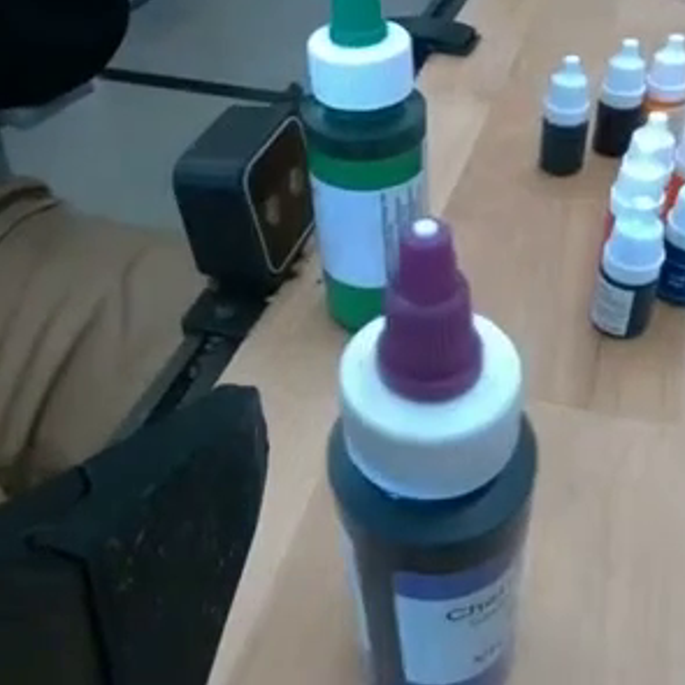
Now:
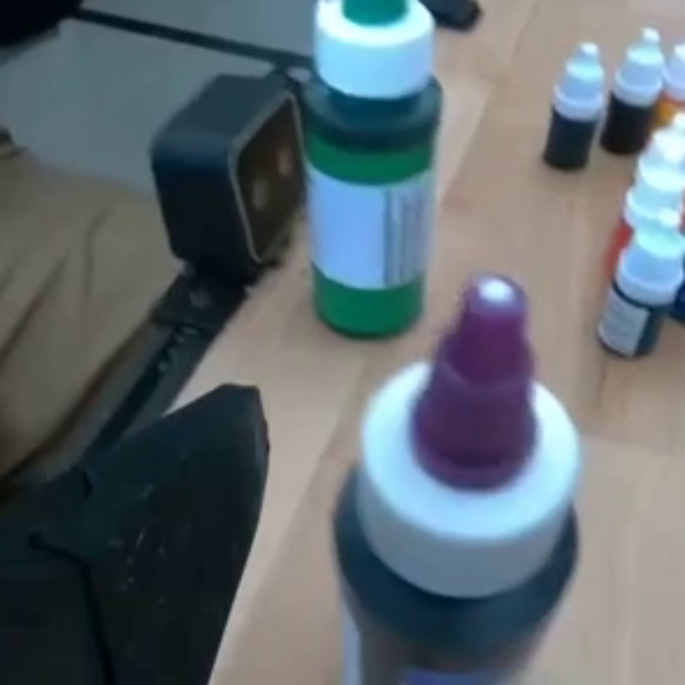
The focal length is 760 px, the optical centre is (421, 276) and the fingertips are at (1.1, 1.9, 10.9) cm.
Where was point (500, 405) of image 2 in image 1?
[443, 324]
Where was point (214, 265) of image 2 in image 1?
[236, 279]
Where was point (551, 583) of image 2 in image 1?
[517, 491]
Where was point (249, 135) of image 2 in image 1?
[258, 155]
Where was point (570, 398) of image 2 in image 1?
[564, 377]
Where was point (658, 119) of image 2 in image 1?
[641, 120]
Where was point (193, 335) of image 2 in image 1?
[221, 343]
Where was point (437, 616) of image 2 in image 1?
[416, 520]
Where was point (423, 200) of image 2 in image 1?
[417, 202]
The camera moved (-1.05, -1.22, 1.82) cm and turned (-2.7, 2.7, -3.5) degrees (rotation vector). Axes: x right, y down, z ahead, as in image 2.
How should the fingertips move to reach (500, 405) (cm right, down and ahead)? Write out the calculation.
Match in image 1: (443, 324)
Lens distortion: small
Corrected for the turn = (443, 324) rotated by (2.7, -2.7, 3.5) degrees = (405, 288)
Parallax in y = 288 - 405 = -117 px
Pixels from centre = 288 - 276 = 12 px
Depth = (focal length * move down - pixels from centre * move ahead) / parallax = (760 * (-1.22) - 12 * 1.82) / (-117) = (-927.2 - 21.84) / (-117) = -949.04 / (-117) = 8.1 cm
Right of the camera = (x - centre x) * depth / focal length = (500 - 421) * 8.1 / 760 = 0.8 cm
Down from the camera = (y - centre y) * depth / focal length = (405 - 276) * 8.1 / 760 = 1.4 cm
Offset = (right, down, depth) - fingertips = (0.8, 1.4, 8.1) - (1.1, 1.9, 10.9) = (-0.3, -0.5, -2.8) cm
Between the fingers? maybe
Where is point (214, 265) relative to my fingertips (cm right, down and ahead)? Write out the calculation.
Match in image 1: (236, 279)
Lens distortion: small
Corrected for the turn = (236, 279) rotated by (2.7, -2.7, 3.5) degrees = (199, 230)
Parallax in y = 230 - 265 = -35 px
Pixels from centre = 230 - 276 = -46 px
Depth = (focal length * move down - pixels from centre * move ahead) / parallax = (760 * (-1.22) - (-46) * 1.82) / (-35) = (-927.2 - (-83.72)) / (-35) = -843.48 / (-35) = 24.1 cm
Right of the camera = (x - centre x) * depth / focal length = (214 - 421) * 24.1 / 760 = -6.6 cm
Down from the camera = (y - centre y) * depth / focal length = (265 - 276) * 24.1 / 760 = -0.3 cm
Offset = (right, down, depth) - fingertips = (-6.6, -0.3, 24.1) - (1.1, 1.9, 10.9) = (-7.7, -2.2, 13.2) cm
Between the fingers? no
